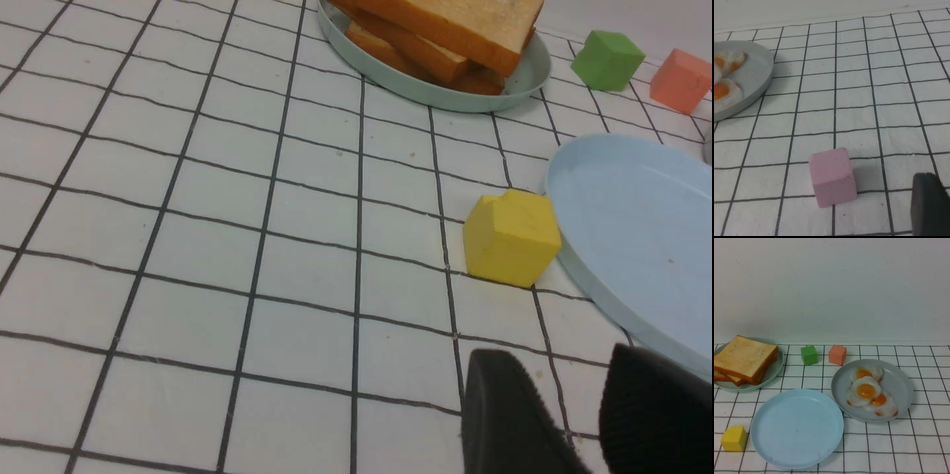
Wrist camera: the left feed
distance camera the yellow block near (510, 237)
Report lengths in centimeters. 29.9 cm or so.
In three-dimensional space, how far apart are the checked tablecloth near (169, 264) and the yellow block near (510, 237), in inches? Roughly 6.5 in in a straight line.
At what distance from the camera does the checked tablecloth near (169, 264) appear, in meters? The checked tablecloth near (169, 264) sits about 0.271 m away.
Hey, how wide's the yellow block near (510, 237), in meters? Probably around 0.055 m.
